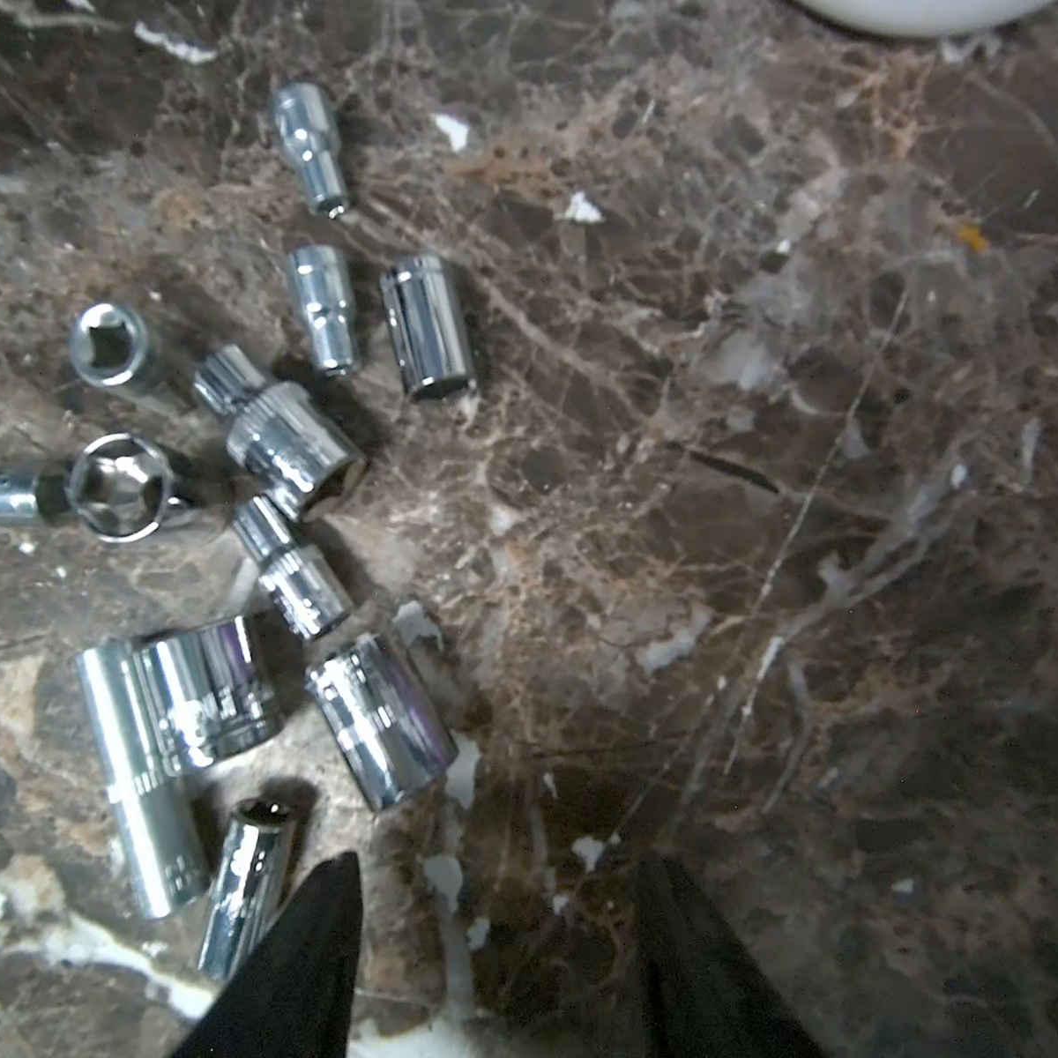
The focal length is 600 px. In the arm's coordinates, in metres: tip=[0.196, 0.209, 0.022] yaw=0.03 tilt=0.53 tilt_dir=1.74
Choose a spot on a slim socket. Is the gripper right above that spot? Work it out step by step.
Slim socket: at (242, 889)
Spot straight below the gripper: (499, 843)
Offset right in the picture ≈ -0.043 m
Offset up in the picture ≈ -0.005 m
Picture right, in the arm's axes = (cos(yaw), sin(yaw)) = (cos(0.03), sin(0.03)) = (1.000, 0.030)
Picture up, in the arm's axes = (-sin(yaw), cos(yaw)) = (-0.030, 1.000)
Move = offset right * picture right + offset up * picture up = -0.043 * (1.000, 0.030) + (-0.005) * (-0.030, 1.000) = (-0.043, -0.006) m
Goal = tip + move = (0.196, 0.209) + (-0.043, -0.006) = (0.153, 0.203) m
Length of the move = sqrt((-0.043)^2 + (-0.006)^2) = 0.043 m
Lined up (within 0.02 m)? 0.043 >= 0.02, so no
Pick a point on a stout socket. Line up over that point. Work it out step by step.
Stout socket: at (382, 724)
Spot straight below the gripper: (499, 843)
Offset right in the picture ≈ -0.017 m
Offset up in the picture ≈ 0.024 m
Picture right, in the arm's axes = (cos(yaw), sin(yaw)) = (cos(0.03), sin(0.03)) = (1.000, 0.030)
Picture up, in the arm's axes = (-sin(yaw), cos(yaw)) = (-0.030, 1.000)
Move = offset right * picture right + offset up * picture up = -0.017 * (1.000, 0.030) + 0.024 * (-0.030, 1.000) = (-0.018, 0.023) m
Goal = tip + move = (0.196, 0.209) + (-0.018, 0.023) = (0.178, 0.232) m
Length of the move = sqrt((-0.018)^2 + 0.023^2) = 0.029 m
Lined up before the move (within 0.02 m)? 0.029 >= 0.02, so no
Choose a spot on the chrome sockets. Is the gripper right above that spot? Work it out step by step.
Chrome sockets: at (292, 448)
Spot straight below the gripper: (499, 843)
Offset right in the picture ≈ -0.033 m
Offset up in the picture ≈ 0.065 m
Picture right, in the arm's axes = (cos(yaw), sin(yaw)) = (cos(0.03), sin(0.03)) = (1.000, 0.030)
Picture up, in the arm's axes = (-sin(yaw), cos(yaw)) = (-0.030, 1.000)
Move = offset right * picture right + offset up * picture up = -0.033 * (1.000, 0.030) + 0.065 * (-0.030, 1.000) = (-0.035, 0.064) m
Goal = tip + move = (0.196, 0.209) + (-0.035, 0.064) = (0.161, 0.273) m
Length of the move = sqrt((-0.035)^2 + 0.064^2) = 0.073 m
Lined up (within 0.02 m)? 0.073 >= 0.02, so no
